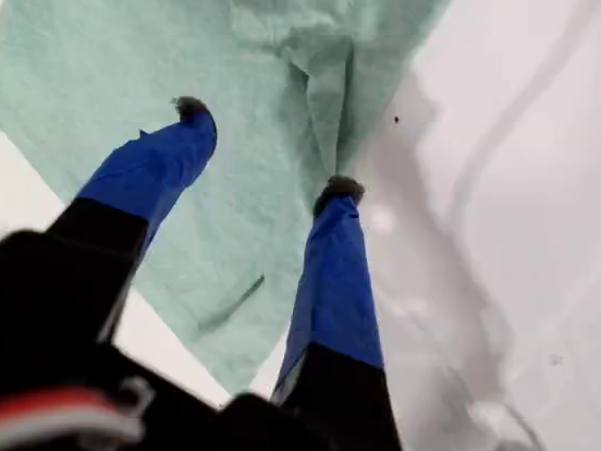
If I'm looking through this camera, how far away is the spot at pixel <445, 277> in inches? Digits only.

11.0

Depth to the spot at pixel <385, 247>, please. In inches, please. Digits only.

11.3

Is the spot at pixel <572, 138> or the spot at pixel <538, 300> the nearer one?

spot at pixel <572, 138>

